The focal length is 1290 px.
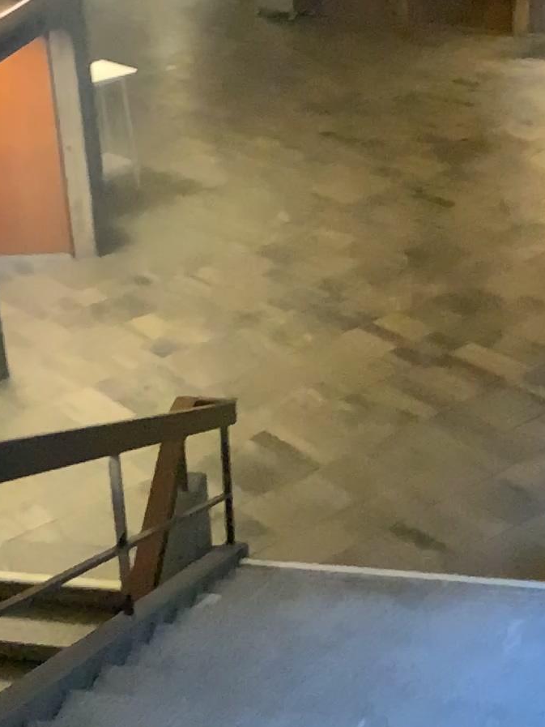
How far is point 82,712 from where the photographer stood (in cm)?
391

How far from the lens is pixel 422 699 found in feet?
13.8

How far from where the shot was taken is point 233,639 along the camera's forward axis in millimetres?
4860

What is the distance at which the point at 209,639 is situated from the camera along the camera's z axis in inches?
190
